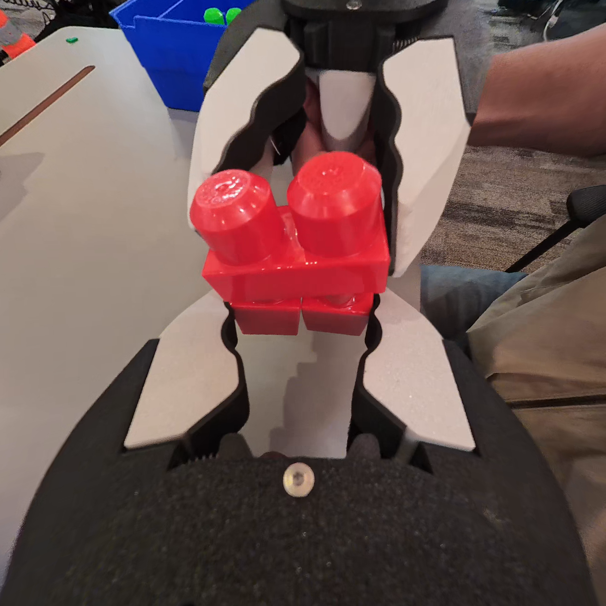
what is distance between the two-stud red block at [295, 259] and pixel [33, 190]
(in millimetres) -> 427
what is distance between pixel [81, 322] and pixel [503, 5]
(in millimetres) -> 4095
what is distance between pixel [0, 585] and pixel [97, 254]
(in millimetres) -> 256
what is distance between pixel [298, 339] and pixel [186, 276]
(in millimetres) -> 133
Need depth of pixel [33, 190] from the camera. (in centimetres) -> 31.8
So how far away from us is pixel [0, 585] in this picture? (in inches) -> 6.1
